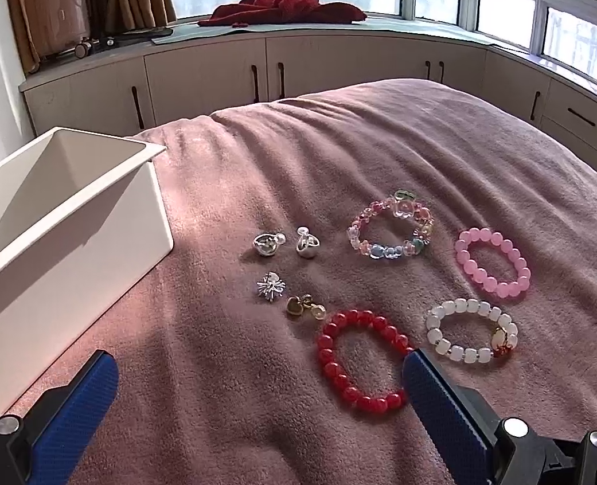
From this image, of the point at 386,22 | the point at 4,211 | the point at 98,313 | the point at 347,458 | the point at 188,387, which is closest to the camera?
the point at 347,458

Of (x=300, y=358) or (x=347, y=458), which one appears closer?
(x=347, y=458)

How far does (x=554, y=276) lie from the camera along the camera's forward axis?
247mm

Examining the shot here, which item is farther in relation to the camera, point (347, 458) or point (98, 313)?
point (98, 313)

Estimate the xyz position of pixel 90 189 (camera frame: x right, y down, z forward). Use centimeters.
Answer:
(-12.9, -3.4, 19.1)

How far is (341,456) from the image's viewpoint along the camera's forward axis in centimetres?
16.1

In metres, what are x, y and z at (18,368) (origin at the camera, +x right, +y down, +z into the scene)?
(-0.186, 0.085, 0.170)

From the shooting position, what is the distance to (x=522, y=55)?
1.16 m

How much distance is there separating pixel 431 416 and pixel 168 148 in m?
0.43

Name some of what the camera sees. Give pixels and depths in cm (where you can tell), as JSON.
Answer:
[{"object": "red bracelet", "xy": [359, 360]}, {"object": "multicolored bracelet", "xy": [391, 226]}, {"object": "pink bedspread", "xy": [230, 461], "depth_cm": 15.7}]

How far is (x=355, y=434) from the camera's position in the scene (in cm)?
17.2

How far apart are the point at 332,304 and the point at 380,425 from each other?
9.2 cm

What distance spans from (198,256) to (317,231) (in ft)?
0.34

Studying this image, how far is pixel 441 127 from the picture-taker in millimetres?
440

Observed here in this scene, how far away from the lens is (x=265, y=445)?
0.17 metres

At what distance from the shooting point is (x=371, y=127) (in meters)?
0.45

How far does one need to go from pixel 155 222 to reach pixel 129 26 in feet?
3.71

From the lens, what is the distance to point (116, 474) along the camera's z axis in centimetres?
14.3
